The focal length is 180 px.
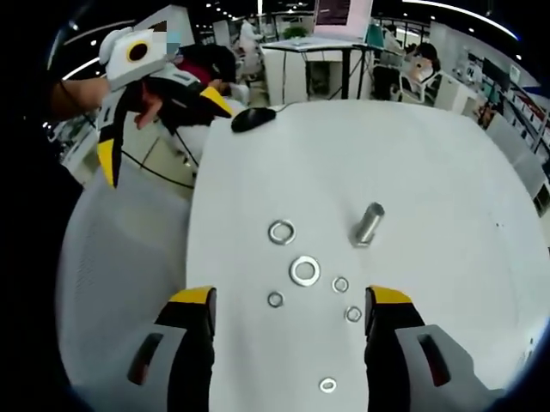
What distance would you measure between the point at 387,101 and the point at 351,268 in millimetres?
534

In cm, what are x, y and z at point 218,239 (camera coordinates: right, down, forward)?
(-8.2, 3.9, 22.9)

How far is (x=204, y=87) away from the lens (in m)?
0.162

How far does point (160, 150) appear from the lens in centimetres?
175.3

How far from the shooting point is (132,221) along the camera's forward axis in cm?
17.8

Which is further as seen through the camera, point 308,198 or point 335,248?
point 308,198

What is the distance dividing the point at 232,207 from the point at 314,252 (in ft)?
0.432

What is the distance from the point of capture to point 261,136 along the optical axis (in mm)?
348

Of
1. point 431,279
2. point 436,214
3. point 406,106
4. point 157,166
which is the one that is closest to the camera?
point 431,279

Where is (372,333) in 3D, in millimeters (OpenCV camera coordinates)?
(44, 60, 66)

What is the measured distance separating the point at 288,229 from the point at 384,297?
15.7cm

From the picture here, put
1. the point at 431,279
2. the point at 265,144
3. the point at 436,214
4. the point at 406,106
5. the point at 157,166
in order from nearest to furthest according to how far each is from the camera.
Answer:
the point at 431,279 → the point at 436,214 → the point at 265,144 → the point at 406,106 → the point at 157,166

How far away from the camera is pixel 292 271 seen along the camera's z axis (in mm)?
196

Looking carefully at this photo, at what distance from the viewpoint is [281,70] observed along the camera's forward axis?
1.443 m

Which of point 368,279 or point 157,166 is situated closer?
point 368,279

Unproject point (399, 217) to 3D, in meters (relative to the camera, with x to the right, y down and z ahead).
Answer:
(0.165, 0.010, 0.218)

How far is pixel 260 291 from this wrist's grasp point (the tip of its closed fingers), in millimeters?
73

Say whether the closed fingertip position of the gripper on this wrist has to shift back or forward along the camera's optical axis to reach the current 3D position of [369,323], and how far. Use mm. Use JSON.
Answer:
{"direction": "back", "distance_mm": 51}

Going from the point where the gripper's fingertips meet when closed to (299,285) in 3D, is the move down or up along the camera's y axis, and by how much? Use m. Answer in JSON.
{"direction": "down", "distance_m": 0.020}

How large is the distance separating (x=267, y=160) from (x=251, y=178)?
0.158 feet

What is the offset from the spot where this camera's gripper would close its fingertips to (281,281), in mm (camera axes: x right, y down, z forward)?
(-4, 18, 66)

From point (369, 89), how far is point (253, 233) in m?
2.222

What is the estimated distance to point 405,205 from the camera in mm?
227

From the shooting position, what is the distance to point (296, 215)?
0.237 meters

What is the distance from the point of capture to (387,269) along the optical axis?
182mm

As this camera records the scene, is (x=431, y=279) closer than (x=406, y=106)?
Yes

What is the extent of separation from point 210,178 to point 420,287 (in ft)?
1.167
